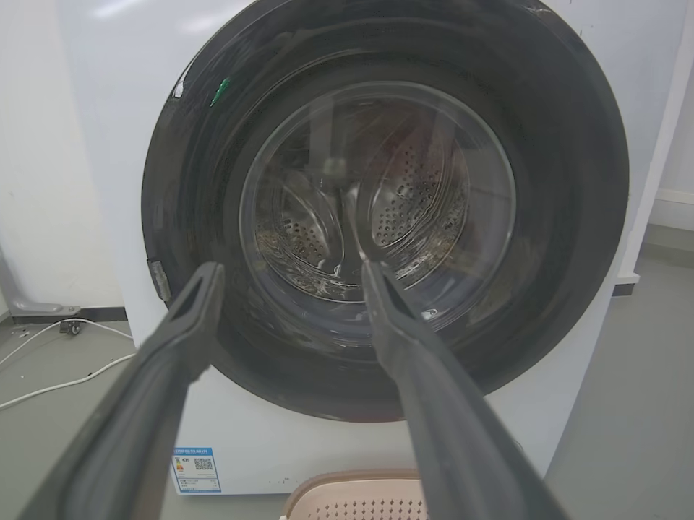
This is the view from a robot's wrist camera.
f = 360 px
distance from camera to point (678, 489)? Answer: Approx. 65.4 cm
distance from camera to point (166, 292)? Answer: Approx. 37.1 cm
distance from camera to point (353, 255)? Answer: Approx. 47.6 cm
